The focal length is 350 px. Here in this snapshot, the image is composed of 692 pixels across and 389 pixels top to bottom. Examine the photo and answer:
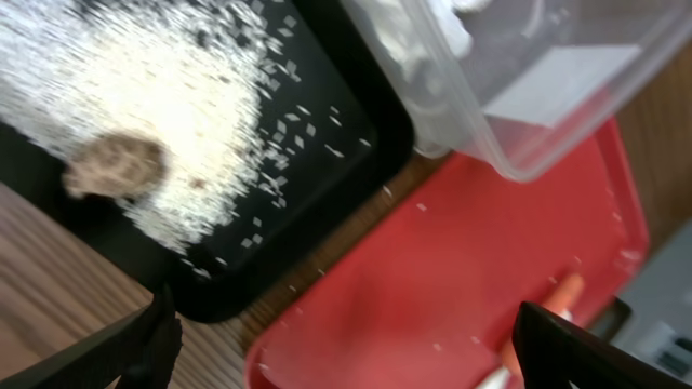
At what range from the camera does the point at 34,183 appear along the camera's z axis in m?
0.177

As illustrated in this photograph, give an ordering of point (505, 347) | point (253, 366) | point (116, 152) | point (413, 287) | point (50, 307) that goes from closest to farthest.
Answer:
point (116, 152) → point (50, 307) → point (253, 366) → point (413, 287) → point (505, 347)

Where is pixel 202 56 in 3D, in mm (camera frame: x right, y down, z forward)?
(-86, -83, 209)

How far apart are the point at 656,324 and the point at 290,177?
1.508 feet

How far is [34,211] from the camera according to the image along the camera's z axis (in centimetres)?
20.2

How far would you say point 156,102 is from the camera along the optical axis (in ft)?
0.674

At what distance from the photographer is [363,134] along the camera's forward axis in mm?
261

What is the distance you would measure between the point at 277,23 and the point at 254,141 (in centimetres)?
7.5

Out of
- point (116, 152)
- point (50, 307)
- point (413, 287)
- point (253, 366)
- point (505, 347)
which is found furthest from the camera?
point (505, 347)

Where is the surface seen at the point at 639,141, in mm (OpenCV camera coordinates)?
(327, -61, 386)

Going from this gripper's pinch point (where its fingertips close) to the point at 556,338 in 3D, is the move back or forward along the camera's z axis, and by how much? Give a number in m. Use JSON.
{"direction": "back", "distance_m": 0.020}

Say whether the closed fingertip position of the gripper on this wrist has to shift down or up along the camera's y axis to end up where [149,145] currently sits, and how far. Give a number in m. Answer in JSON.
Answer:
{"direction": "up", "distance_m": 0.062}

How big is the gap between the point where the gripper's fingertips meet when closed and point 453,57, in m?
0.122

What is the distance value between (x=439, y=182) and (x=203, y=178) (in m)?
0.186

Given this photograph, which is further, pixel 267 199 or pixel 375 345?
pixel 375 345

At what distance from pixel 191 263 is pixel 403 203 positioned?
0.167m

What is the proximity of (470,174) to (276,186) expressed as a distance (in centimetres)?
17.0

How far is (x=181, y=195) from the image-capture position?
22.4cm

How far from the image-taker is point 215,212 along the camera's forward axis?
23.6cm

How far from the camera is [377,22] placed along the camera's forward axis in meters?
0.206

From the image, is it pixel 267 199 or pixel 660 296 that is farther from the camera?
pixel 660 296

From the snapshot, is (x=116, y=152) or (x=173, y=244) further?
(x=173, y=244)

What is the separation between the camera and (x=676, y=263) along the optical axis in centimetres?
43.6

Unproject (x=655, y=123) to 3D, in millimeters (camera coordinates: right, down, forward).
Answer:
(347, -81, 389)

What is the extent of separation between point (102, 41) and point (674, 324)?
1.947 feet

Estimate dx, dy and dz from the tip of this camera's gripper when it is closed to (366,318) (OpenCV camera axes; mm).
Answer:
(18, 74, 214)

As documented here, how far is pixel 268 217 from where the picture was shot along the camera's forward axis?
9.92 inches
